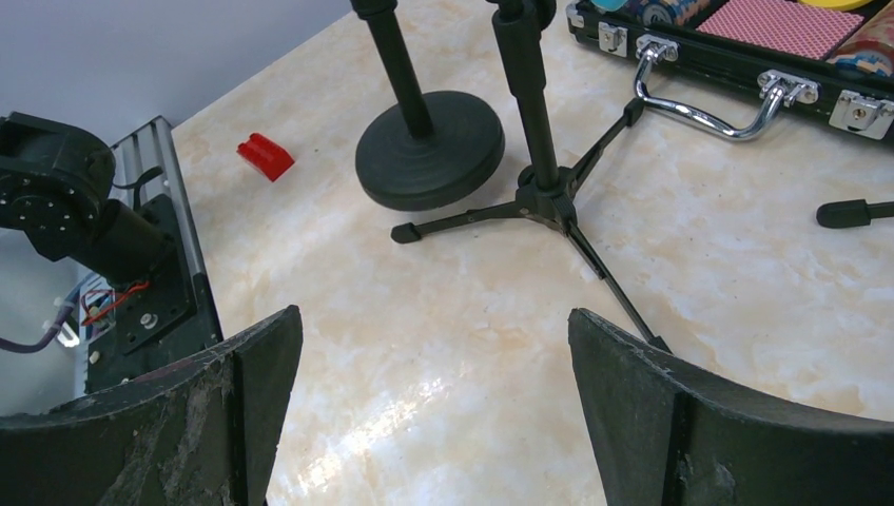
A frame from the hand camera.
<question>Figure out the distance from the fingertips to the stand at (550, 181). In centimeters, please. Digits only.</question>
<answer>15.6</answer>
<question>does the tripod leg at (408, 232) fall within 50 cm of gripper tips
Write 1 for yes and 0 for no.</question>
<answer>1</answer>
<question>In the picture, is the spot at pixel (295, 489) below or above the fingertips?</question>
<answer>below</answer>
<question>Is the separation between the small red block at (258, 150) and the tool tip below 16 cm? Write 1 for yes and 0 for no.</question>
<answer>0</answer>
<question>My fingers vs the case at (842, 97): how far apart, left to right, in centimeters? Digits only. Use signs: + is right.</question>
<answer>+23.3</answer>
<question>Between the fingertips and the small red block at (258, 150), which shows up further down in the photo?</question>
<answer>the fingertips</answer>
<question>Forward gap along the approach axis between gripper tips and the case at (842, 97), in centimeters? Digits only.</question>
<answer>15.7</answer>
